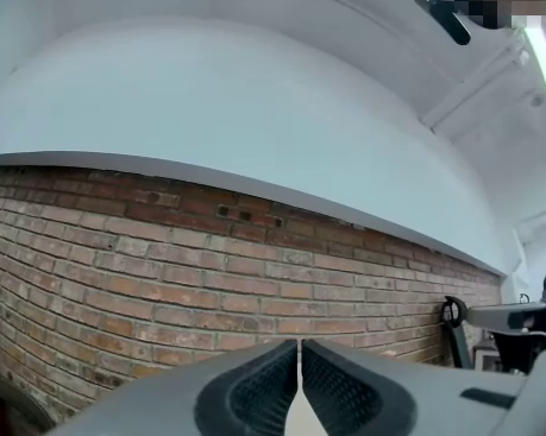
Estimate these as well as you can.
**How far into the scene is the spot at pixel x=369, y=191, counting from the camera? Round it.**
0.65 metres.

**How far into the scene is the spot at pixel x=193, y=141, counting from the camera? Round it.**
0.53 metres.

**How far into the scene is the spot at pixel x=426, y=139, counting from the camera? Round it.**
1.20 metres.

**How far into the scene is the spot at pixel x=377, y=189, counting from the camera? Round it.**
0.67 metres.

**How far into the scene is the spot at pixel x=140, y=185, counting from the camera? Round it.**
0.58 metres.

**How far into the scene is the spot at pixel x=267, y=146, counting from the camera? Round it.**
0.59 metres.

